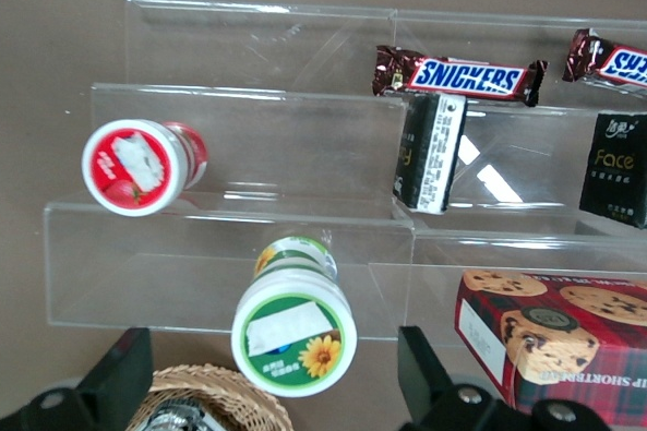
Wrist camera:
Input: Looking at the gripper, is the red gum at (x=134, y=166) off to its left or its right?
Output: left
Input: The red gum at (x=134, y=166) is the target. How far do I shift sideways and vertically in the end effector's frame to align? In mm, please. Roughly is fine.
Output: left: 85 mm / up: 54 mm
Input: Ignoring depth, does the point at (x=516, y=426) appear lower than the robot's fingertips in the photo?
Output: yes
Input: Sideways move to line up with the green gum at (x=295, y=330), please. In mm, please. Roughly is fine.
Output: right: 6 mm
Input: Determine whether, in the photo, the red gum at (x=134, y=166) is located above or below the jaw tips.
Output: above
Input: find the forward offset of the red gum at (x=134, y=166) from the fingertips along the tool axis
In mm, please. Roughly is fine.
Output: approx. 86 mm
